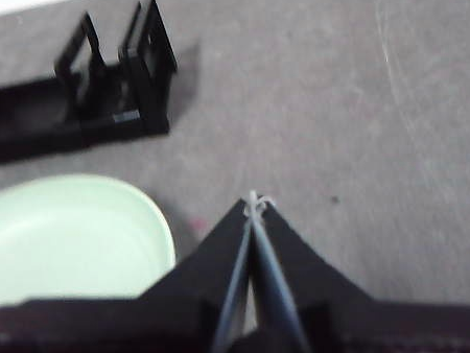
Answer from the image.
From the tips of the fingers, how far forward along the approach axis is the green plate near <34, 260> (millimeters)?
138
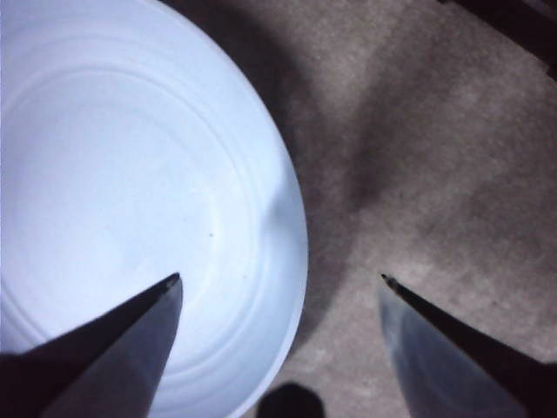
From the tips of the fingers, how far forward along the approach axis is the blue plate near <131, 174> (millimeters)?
53
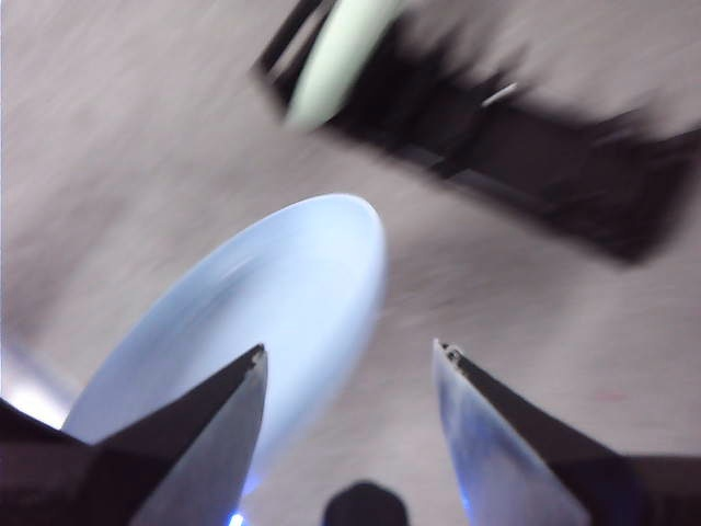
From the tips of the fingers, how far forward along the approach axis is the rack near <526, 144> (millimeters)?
376
